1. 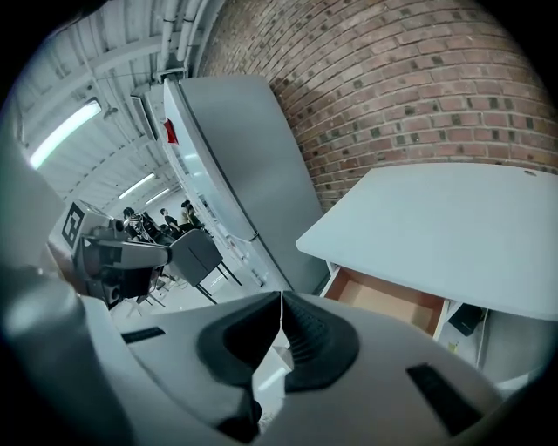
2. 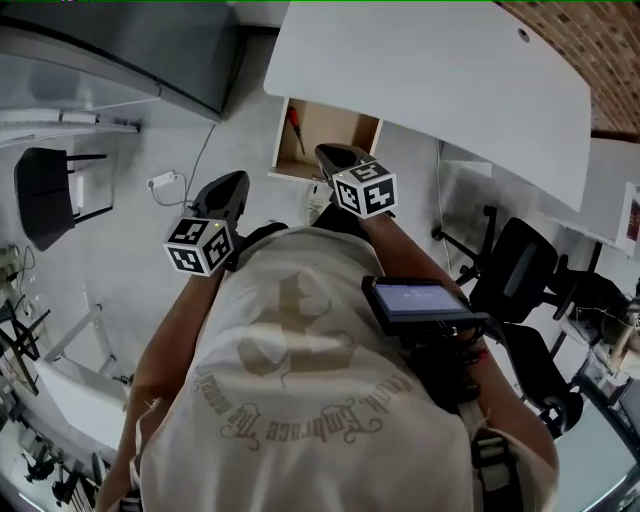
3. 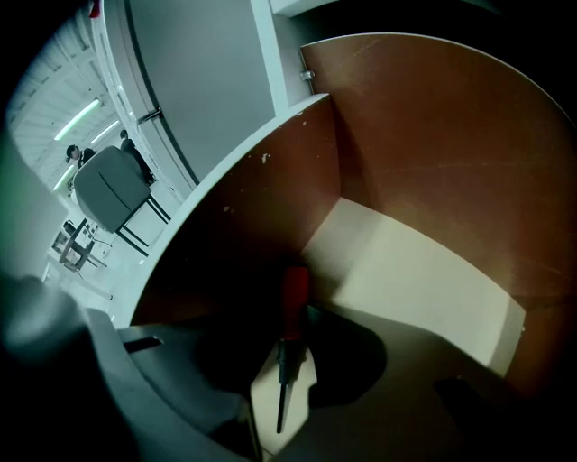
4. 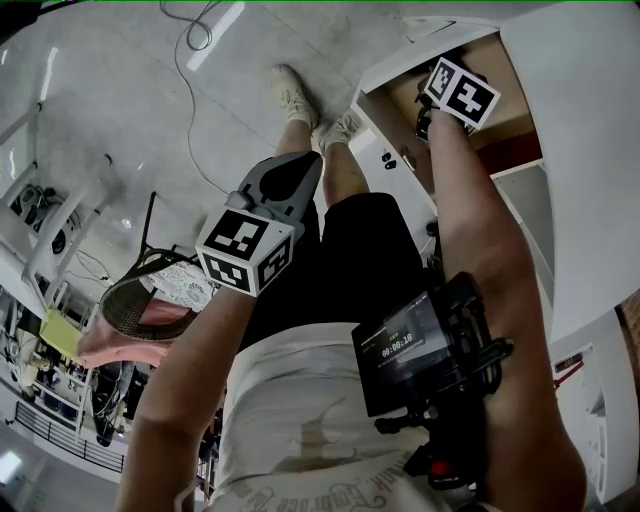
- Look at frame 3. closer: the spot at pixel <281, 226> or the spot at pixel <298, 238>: The spot at pixel <281, 226>
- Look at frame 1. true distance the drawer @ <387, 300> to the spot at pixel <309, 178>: 0.76m
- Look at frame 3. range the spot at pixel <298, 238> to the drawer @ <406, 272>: 0.10m
